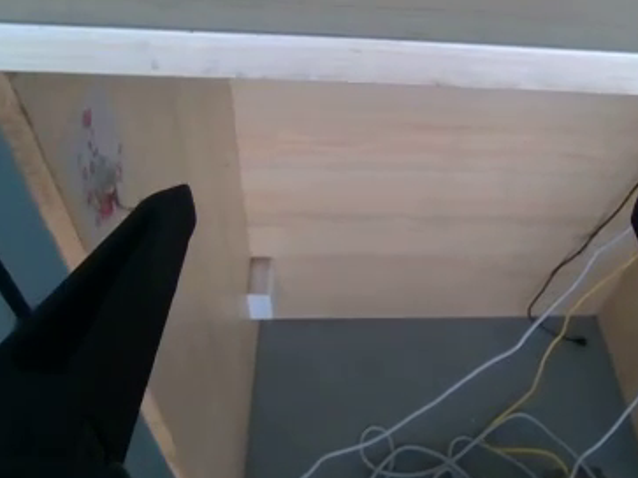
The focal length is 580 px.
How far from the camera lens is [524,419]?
105.6 centimetres

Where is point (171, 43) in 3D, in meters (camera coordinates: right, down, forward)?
(-0.052, -0.069, 0.210)

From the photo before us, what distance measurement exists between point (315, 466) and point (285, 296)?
307 millimetres

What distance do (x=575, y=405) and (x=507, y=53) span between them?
1039 millimetres

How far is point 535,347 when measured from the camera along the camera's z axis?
1.129m

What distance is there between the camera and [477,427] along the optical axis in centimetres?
104.5

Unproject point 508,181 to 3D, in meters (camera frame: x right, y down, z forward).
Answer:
(0.306, -0.089, 0.898)

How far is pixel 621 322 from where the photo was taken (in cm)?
108.0

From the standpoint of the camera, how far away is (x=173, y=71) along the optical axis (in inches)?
8.54

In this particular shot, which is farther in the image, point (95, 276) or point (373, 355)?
point (373, 355)

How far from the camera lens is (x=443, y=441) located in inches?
40.72

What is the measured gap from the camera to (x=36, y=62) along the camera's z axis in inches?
8.57

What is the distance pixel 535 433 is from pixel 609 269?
340mm

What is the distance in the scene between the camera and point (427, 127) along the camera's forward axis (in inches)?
32.23

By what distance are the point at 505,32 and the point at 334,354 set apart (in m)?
0.963

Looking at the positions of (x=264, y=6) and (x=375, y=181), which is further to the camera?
(x=375, y=181)

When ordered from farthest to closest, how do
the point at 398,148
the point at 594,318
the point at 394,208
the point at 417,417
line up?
the point at 594,318, the point at 417,417, the point at 394,208, the point at 398,148

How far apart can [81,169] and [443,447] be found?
899mm

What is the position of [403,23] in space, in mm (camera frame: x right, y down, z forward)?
(32, -80, 212)

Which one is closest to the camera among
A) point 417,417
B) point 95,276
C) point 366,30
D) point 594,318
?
point 95,276

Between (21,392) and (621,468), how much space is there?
1174mm

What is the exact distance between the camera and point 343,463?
101.5cm

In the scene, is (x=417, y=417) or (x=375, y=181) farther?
(x=417, y=417)
